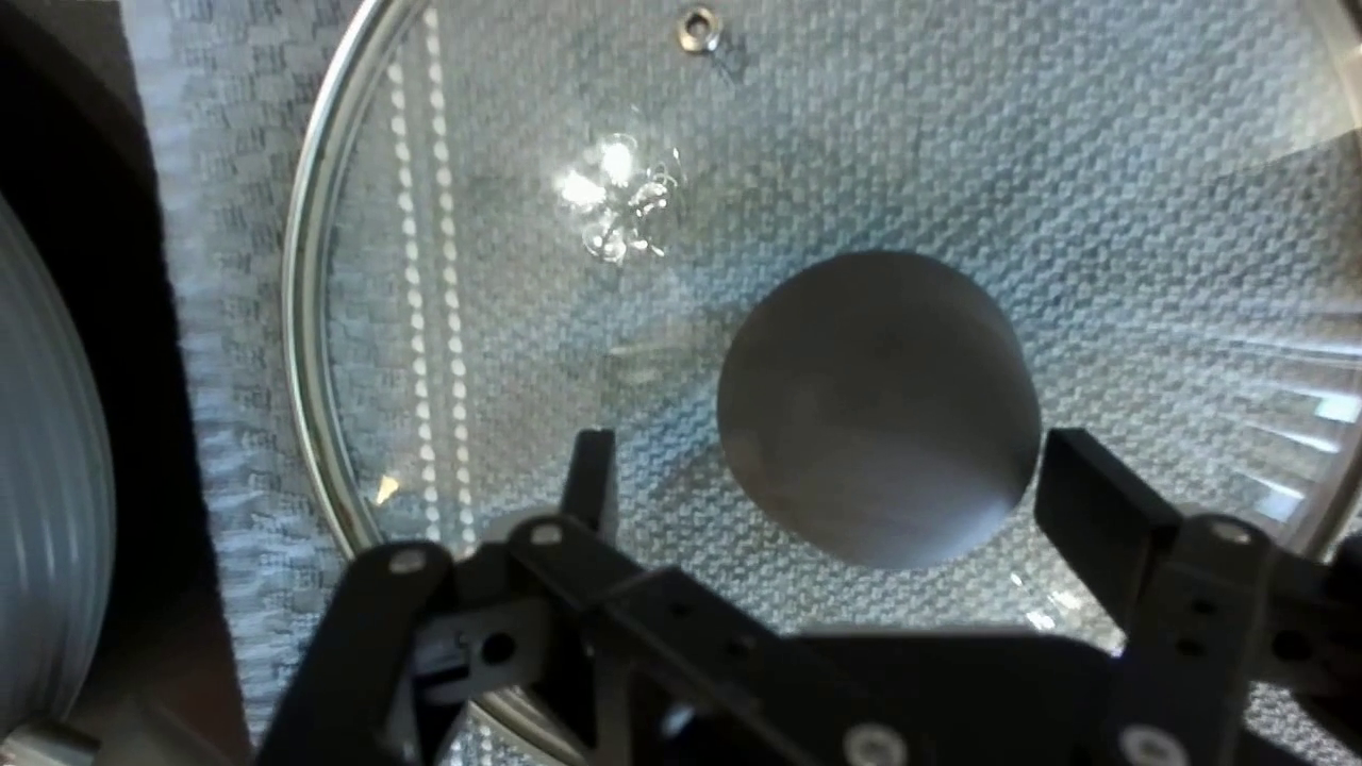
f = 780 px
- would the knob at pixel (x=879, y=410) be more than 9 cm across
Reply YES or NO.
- NO
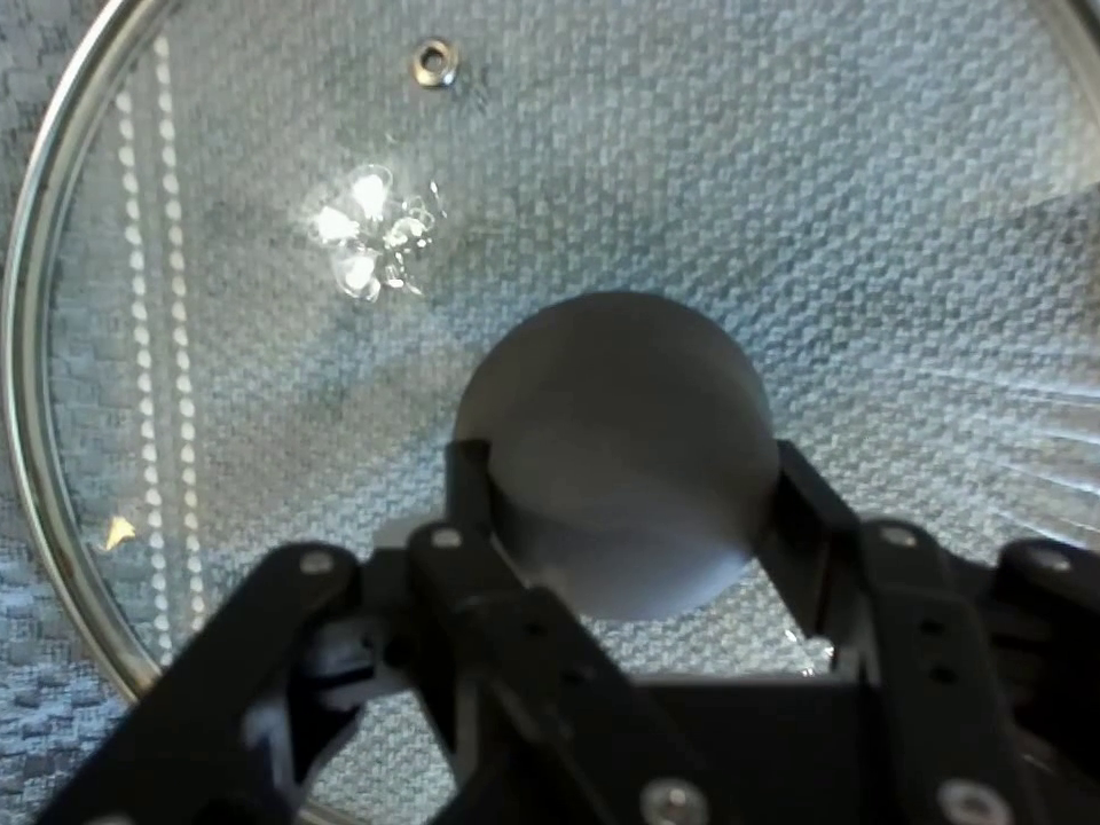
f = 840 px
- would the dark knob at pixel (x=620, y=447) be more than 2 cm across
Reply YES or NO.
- YES
